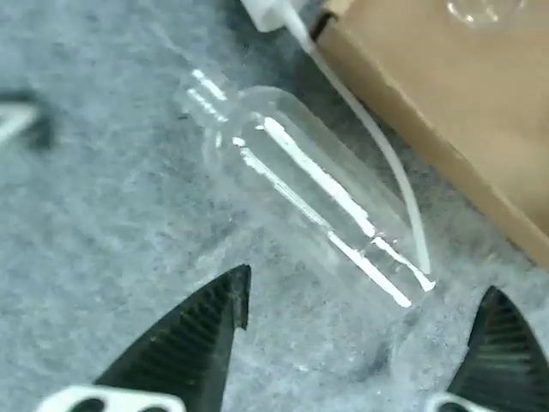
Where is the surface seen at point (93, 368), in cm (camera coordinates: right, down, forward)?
(-8.2, 7.0, 16.7)

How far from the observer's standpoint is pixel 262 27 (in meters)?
0.150

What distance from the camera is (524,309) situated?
18.0 cm

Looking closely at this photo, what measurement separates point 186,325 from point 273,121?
9.2cm

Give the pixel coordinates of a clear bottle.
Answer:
(309, 184)

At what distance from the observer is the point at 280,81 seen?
155 millimetres

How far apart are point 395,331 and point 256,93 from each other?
0.398 ft

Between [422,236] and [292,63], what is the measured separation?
0.301 feet

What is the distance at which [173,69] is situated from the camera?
151 mm

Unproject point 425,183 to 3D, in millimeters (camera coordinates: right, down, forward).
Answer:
(61, -10, 167)

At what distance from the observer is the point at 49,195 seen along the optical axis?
0.154 meters

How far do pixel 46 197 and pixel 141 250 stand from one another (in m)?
0.042

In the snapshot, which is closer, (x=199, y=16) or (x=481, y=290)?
(x=199, y=16)

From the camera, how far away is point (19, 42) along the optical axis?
14.5 centimetres

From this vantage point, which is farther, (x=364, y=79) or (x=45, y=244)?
(x=45, y=244)

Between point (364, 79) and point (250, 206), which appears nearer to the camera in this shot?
point (364, 79)

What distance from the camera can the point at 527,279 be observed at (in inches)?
7.00

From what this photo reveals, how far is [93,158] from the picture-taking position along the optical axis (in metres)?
0.153
